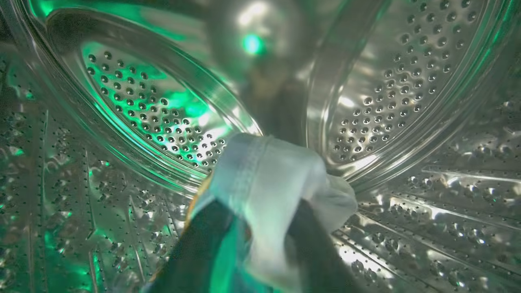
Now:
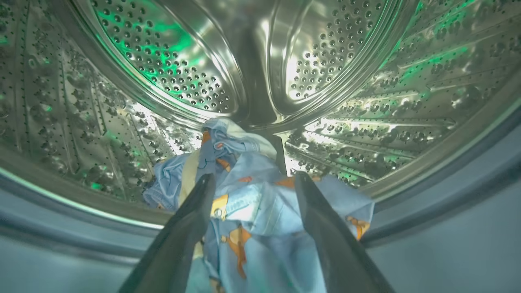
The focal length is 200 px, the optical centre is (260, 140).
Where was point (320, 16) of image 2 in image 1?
[375, 65]
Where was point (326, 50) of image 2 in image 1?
[382, 104]
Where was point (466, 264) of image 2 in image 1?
out of view
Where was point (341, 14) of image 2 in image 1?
[408, 56]
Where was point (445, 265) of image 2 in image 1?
out of view
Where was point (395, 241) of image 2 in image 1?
out of view
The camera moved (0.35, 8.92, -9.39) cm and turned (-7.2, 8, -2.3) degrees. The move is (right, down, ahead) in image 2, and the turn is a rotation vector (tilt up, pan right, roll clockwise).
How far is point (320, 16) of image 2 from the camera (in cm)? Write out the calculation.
Match in image 1: (375, 65)
Lens distortion: small
With the camera's turn undone = (375, 65) rotated by (7.2, -8, 2.3) degrees = (349, 45)
Disparity in x = 349 - 320 = 29 px
Pixels from centre = 349 - 260 = 89 px
Depth = (focal length * move right - pixels from centre * move ahead) / disparity = (200 * 0.35 - 89 * (-9.39)) / 29 = (70 - (-835.71)) / 29 = 905.71 / 29 = 31.2 cm
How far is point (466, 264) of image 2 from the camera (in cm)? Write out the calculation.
Match in image 1: out of view, so can't triangulate
Depth by eye: about 9.4 cm
